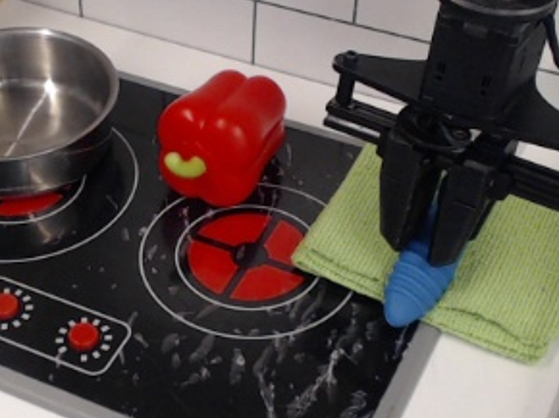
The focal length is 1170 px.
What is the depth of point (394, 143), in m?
0.429
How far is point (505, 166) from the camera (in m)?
0.418
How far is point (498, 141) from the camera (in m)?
0.420
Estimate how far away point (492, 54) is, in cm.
39.3
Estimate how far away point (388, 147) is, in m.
0.431
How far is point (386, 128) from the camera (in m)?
0.438
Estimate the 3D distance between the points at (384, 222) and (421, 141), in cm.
3.7
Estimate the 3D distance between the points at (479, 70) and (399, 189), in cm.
5.8
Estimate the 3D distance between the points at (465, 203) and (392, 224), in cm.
3.4
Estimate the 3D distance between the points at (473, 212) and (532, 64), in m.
0.058
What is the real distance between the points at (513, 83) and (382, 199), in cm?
6.6
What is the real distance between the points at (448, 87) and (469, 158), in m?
0.030
